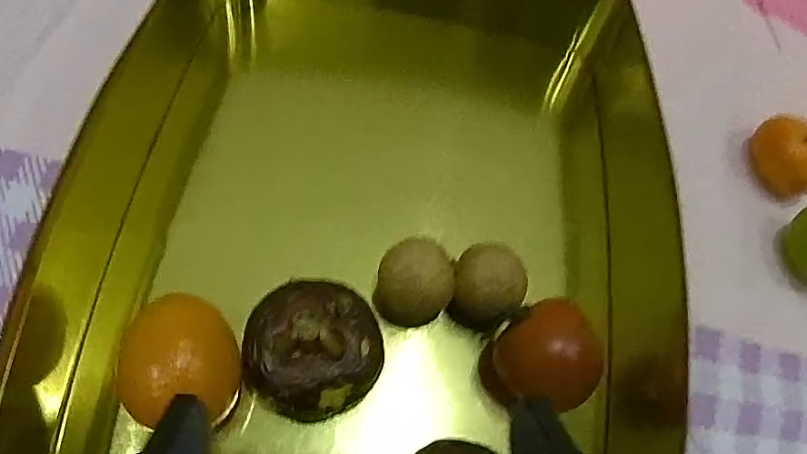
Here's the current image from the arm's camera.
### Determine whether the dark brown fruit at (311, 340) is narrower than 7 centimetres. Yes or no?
yes

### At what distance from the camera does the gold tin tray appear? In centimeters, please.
22

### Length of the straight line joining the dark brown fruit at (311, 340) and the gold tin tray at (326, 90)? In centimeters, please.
11

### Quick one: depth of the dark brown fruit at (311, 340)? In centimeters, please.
15

